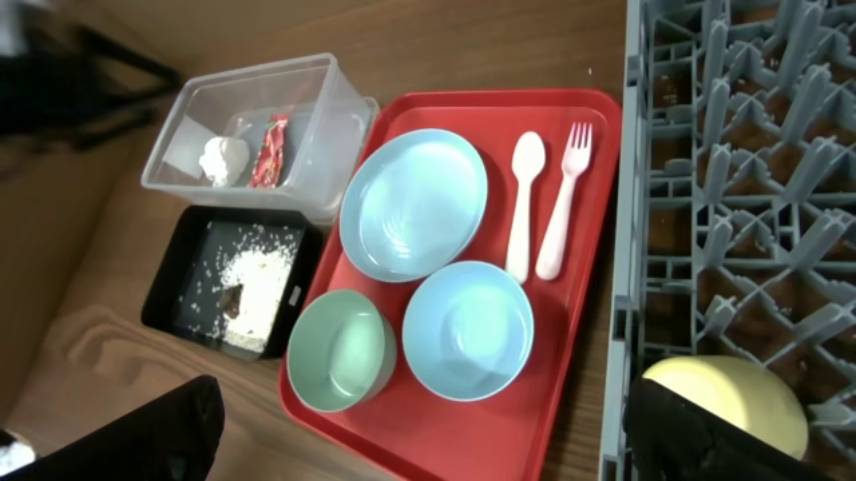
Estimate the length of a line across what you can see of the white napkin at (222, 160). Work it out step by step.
True span ≈ 6.3 cm
Opposite edges: (203, 152), (243, 170)
Apparent span = √((243 − 203)² + (170 − 152)²) = 44 px
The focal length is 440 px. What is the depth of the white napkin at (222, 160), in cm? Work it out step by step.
Distance = focal length × true span / apparent span = 440 × 6.3 / 44 = 63.0 cm
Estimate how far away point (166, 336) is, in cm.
62.8
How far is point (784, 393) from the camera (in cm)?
25.1
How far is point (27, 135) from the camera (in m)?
0.297
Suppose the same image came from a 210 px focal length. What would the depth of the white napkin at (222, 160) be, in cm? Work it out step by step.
Distance = focal length × true span / apparent span = 210 × 6.3 / 44 = 30.1 cm
